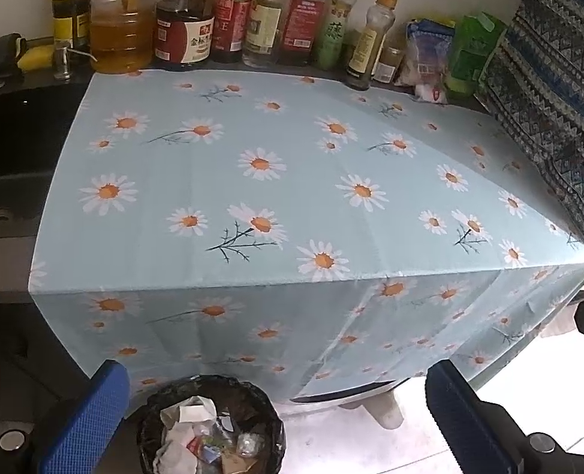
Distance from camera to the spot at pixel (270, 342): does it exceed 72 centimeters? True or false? false
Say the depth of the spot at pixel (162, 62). roughly 55.1 centimeters
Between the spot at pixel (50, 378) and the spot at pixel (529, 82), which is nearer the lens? the spot at pixel (50, 378)
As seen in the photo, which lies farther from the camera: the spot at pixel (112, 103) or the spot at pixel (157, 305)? the spot at pixel (112, 103)
